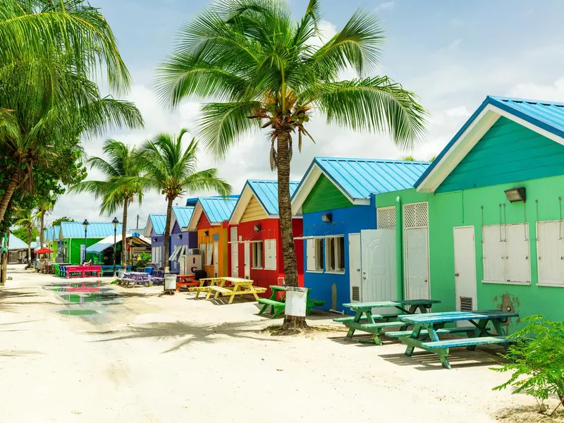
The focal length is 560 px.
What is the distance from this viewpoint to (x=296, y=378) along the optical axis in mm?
7566

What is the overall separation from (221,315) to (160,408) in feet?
30.0

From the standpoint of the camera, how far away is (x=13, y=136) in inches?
692

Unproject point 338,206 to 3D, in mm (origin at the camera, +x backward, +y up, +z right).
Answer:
(-16000, 152, 1634)

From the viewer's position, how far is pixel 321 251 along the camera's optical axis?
17.2 meters

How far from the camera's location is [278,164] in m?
12.2

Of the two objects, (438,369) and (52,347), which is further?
(52,347)

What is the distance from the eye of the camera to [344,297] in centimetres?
1552

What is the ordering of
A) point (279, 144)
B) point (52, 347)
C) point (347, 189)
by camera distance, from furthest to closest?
point (347, 189) > point (279, 144) > point (52, 347)

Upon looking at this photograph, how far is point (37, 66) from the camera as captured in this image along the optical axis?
8000 millimetres

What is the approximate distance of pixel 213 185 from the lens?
2506cm

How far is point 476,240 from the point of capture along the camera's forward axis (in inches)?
427

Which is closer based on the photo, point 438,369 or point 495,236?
point 438,369

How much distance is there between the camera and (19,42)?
6.86m

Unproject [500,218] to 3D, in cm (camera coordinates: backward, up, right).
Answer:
(-1027, -12, 403)

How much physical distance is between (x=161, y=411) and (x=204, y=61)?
25.8 feet

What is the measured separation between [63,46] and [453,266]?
8355 mm

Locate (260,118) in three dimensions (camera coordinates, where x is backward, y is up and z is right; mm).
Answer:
(-12336, 2058, -477)

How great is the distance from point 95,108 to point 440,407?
45.8ft

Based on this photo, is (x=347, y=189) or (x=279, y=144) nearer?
(x=279, y=144)

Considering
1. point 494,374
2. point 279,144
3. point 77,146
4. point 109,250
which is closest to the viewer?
point 494,374

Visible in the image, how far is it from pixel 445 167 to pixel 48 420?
8.84 meters

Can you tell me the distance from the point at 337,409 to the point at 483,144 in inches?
260
